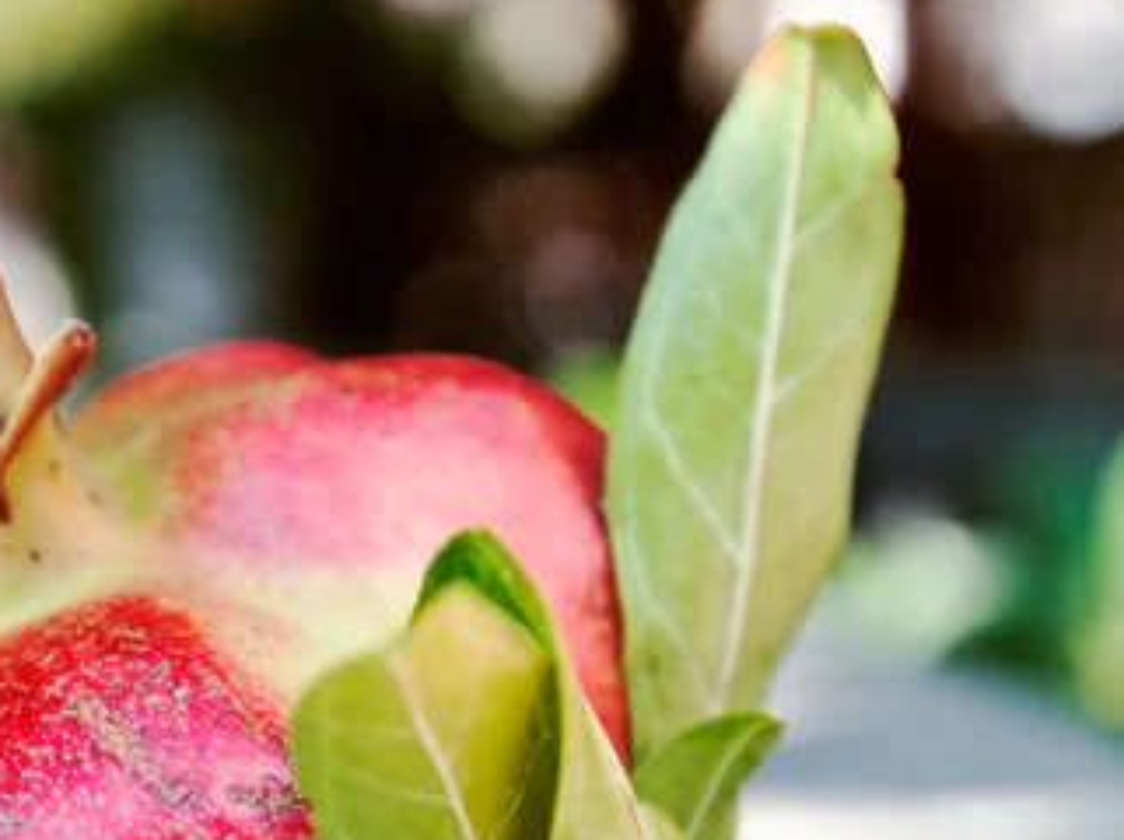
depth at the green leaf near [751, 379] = 30.4 cm
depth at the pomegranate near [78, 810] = 28.2 cm
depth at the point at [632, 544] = 30.8 cm
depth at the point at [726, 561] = 30.8 cm
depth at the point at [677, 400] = 30.6 cm
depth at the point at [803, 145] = 29.9 cm
